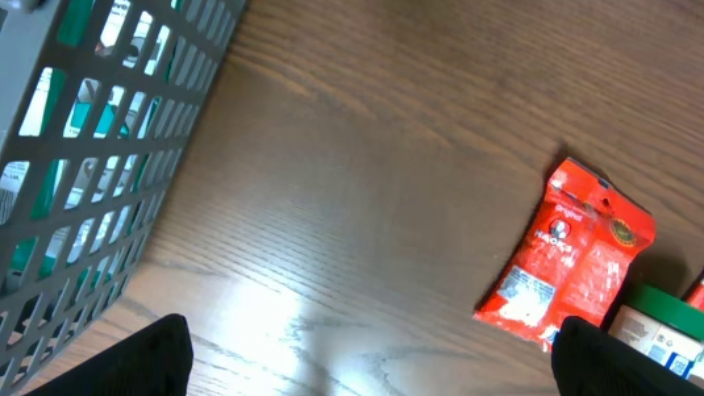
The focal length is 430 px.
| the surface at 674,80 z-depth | 385 millimeters |
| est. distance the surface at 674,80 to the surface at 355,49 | 302 millimeters |
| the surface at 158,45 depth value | 227 millimeters |
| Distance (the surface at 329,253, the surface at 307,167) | 82 millimeters |
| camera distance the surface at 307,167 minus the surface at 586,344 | 314 millimeters |
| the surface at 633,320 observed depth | 364 millimeters |
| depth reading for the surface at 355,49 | 383 millimeters |
